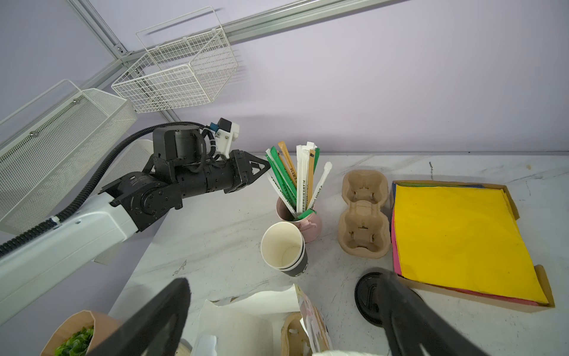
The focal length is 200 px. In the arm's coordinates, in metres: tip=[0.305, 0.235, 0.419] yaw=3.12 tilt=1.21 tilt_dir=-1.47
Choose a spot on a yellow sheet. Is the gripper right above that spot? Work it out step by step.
Yellow sheet: at (461, 247)
Where the gripper would land: (347, 347)
Offset right in the image ≈ 0.237 m
Offset up in the image ≈ 0.130 m
Image right, in the arm's axes = (cos(yaw), sin(yaw)) = (cos(3.12), sin(3.12)) = (-1.000, 0.022)
Image up, in the arm's axes = (-sin(yaw), cos(yaw)) = (-0.022, -1.000)
Move = offset right × image right + offset up × image up = 0.237 × (-1.000, 0.022) + 0.130 × (-0.022, -1.000) = (-0.240, -0.125) m
New position = tip + move = (0.305, 0.235) + (-0.240, -0.125) = (0.065, 0.110) m
Length of the move = √((-0.240)² + (-0.125)²) = 0.271 m
Lined up (within 0.02 m)? 0.271 ≥ 0.02, so no
